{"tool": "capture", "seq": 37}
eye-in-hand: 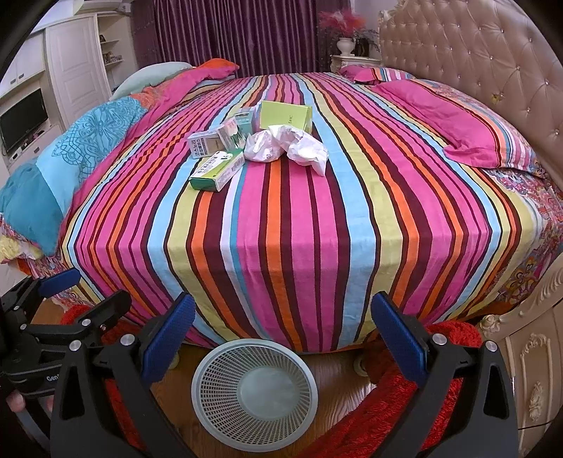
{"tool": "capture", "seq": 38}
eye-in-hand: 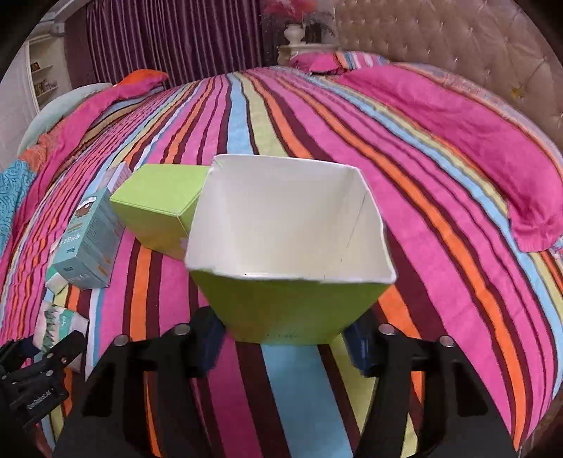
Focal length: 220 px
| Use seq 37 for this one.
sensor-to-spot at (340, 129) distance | 0.43 metres. |
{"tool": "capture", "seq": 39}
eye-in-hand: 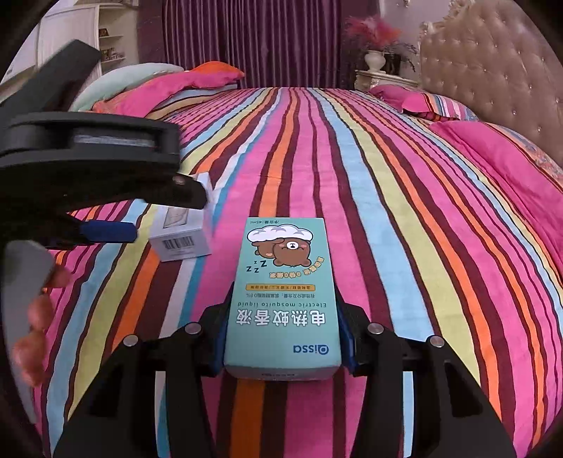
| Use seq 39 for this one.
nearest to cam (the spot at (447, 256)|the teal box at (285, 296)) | The teal box at (285, 296). |
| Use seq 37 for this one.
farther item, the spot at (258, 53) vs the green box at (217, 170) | The spot at (258, 53). |
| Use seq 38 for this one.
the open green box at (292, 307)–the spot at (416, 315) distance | 0.10 metres. |
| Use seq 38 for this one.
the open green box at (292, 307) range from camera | 0.07 metres. |
